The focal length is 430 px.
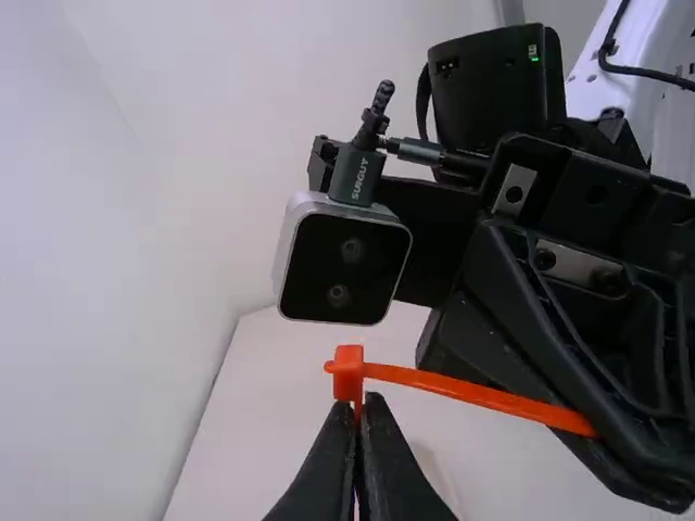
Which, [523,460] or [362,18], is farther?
[362,18]

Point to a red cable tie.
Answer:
[456,392]

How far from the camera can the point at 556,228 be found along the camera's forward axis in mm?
145

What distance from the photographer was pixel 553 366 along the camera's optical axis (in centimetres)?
9.9

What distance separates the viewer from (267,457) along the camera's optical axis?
0.63 m

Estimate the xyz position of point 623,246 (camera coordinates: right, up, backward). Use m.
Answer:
(0.088, 0.006, -0.139)

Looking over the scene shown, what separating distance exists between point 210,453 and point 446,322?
664 mm

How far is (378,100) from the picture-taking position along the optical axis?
0.14 meters

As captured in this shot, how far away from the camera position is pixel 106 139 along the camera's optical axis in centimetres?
81.6

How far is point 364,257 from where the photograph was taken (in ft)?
0.48

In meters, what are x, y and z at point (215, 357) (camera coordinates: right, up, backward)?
(-0.308, -0.202, -0.920)

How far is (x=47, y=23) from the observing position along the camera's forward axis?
30.17 inches

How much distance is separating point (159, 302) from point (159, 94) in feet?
1.42

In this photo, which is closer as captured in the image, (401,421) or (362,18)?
(401,421)

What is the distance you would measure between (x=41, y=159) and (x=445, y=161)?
0.70 metres

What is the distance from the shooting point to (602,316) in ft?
0.42

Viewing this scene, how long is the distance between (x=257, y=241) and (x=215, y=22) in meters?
0.46

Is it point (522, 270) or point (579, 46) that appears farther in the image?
point (579, 46)
